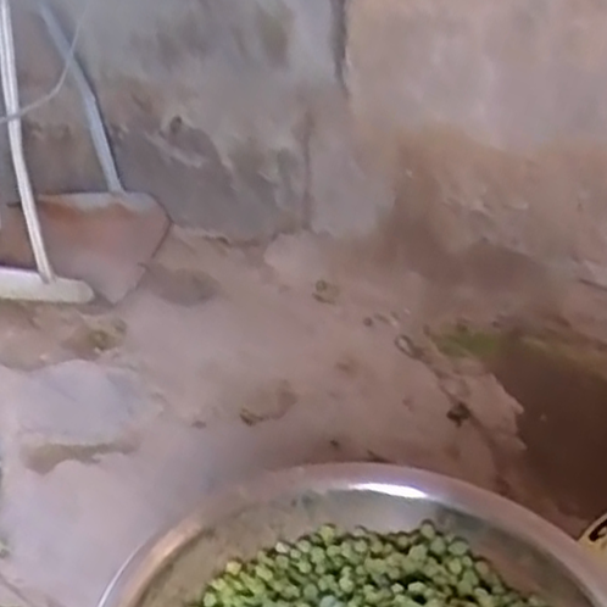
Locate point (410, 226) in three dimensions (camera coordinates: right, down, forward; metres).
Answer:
(0.167, -0.121, 1.391)

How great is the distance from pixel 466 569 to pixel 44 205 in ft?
3.58

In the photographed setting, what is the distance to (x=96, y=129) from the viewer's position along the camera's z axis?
1.62 m

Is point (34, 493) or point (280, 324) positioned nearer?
point (34, 493)

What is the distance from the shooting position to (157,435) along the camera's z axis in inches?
47.22

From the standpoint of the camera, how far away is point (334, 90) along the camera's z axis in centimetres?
143.4

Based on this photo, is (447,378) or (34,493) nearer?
(34,493)

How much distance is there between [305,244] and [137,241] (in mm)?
333

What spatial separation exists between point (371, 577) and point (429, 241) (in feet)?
2.13

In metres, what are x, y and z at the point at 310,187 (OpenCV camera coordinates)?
(0.011, -0.196, 1.492)

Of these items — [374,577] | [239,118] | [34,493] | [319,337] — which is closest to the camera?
[374,577]

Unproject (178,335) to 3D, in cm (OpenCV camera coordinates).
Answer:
(-19.5, 5.1, 138.2)

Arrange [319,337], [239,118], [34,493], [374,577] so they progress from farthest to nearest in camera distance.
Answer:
[239,118]
[319,337]
[34,493]
[374,577]

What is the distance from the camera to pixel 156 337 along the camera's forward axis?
1.38m

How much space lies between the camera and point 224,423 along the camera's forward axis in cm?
121.2

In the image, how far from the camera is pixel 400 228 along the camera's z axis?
139.7 centimetres

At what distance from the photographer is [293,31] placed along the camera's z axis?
4.774 ft

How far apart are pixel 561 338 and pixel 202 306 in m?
0.56

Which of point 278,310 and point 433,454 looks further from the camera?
point 278,310

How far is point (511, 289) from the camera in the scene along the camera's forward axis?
131.5 cm

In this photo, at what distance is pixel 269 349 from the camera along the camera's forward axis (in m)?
1.33

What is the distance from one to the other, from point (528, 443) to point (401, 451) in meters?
0.16

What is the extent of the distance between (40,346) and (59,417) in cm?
19.5
